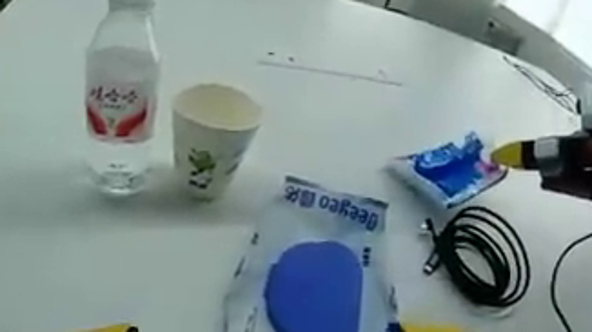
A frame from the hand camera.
Which way would a fan aimed from the wipes pack located at column 313, row 296 at the paper cup located at column 224, row 133 push the air, left or right as seen by the camera? Answer: left
If this photo were printed on thin paper and viewed through the back against a light, would the paper cup located at column 224, row 133 appear to the right or left of the wipes pack located at column 313, row 296? Answer: right
If you moved each item into the custom-cut foam slot meant for the other, which would drop in easily, the wipes pack located at column 313, row 296 or the paper cup located at column 224, row 133? Answer: the paper cup
Suppose the photo is turned upside down. Does the paper cup located at column 224, row 133 end up nearer the top than the wipes pack located at column 313, row 296? Answer: no
If your eyes travel down the frame, which of the wipes pack located at column 313, row 296 or the paper cup located at column 224, row 133 is the final one they meet? Answer: the wipes pack
